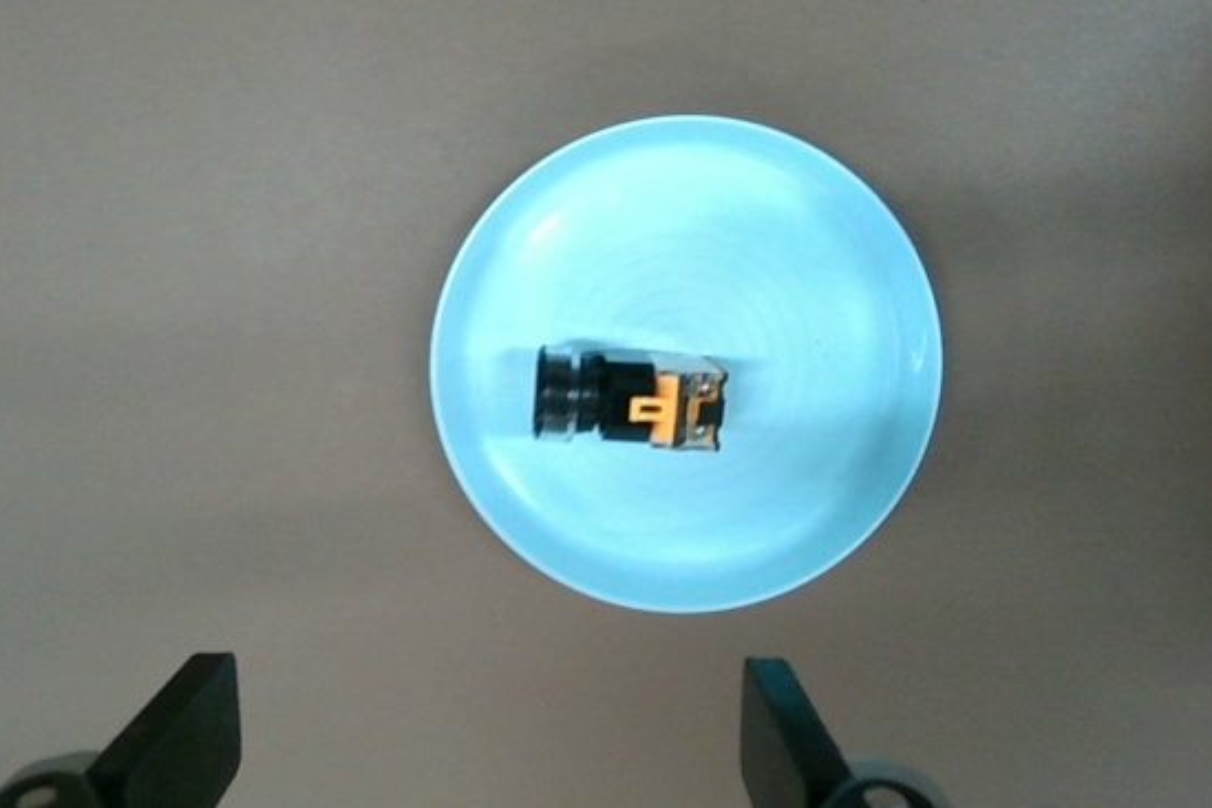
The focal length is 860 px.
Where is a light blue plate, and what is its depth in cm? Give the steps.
Pixel: (709, 237)
Edges: (431, 364), (941, 364)
Size in the image = 941 - 431 = 510 px
Real size: about 18.6 cm
Distance = focal length * real size / size in the image = 860 * 18.6 / 510 = 31.4 cm
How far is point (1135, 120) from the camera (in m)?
0.299
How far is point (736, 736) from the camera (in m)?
0.363
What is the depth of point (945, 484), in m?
0.332
